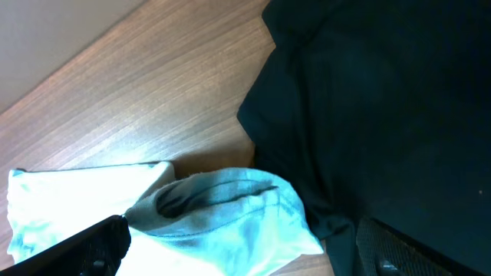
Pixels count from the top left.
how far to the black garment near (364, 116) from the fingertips 28.7 cm
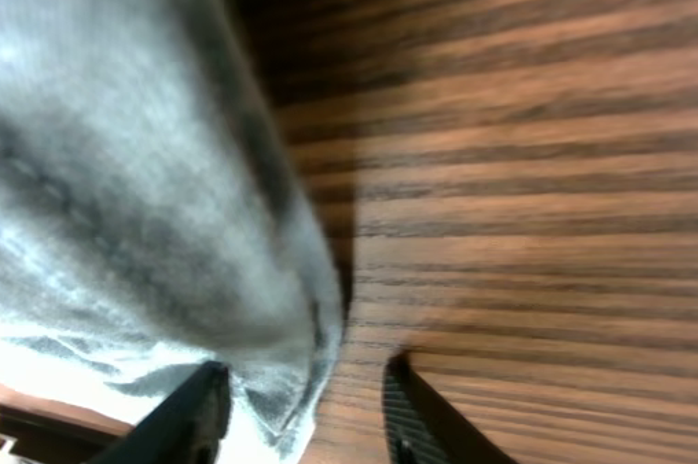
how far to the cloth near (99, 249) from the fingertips 5.0 cm
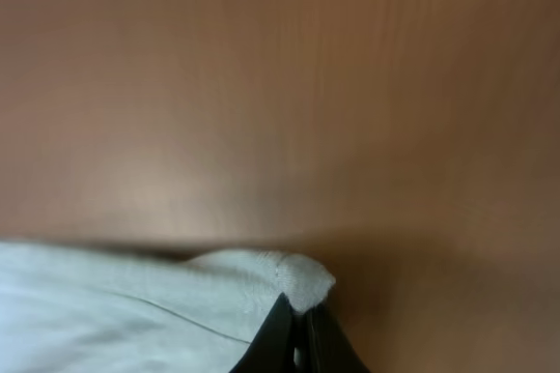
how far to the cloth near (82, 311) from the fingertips 13.2 cm
